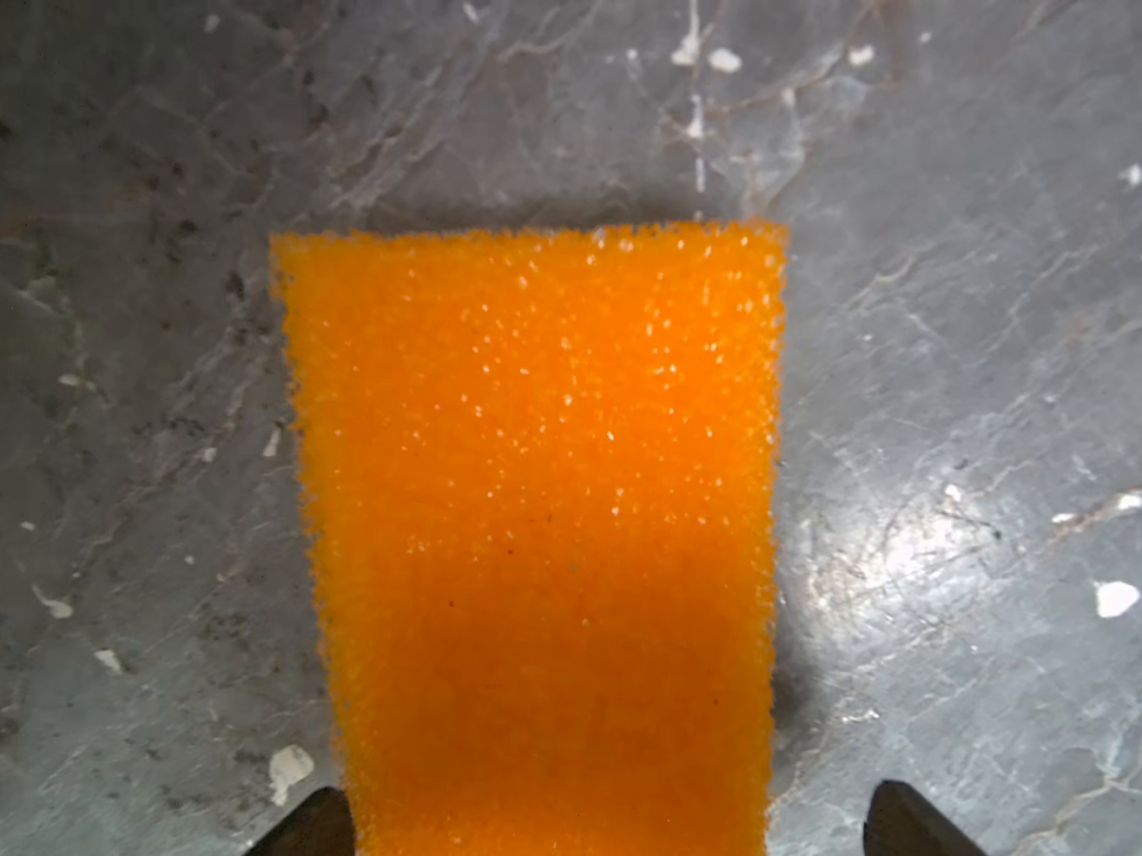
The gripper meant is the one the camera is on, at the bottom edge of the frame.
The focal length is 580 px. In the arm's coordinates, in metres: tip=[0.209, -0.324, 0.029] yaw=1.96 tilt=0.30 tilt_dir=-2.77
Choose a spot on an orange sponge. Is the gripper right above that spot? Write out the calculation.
Orange sponge: pixel (547, 587)
Going straight down, the gripper lands at: (607, 779)
Error right in the image ~ -0.010 m
Error up in the image ~ 0.034 m
Image right, in the arm's axes = (cos(yaw), sin(yaw)) = (cos(1.96), sin(1.96)) = (-0.379, 0.925)
Image up, in the arm's axes = (-sin(yaw), cos(yaw)) = (-0.925, -0.379)
Move = error right * image right + error up * image up = -0.010 * (-0.379, 0.925) + 0.034 * (-0.925, -0.379) = (-0.028, -0.022) m
New position = tip + move = (0.209, -0.324) + (-0.028, -0.022) = (0.181, -0.346) m
Length of the move = sqrt((-0.028)**2 + (-0.022)**2) = 0.036 m
Lined up (within 0.02 m)? 0.036 >= 0.02, so no
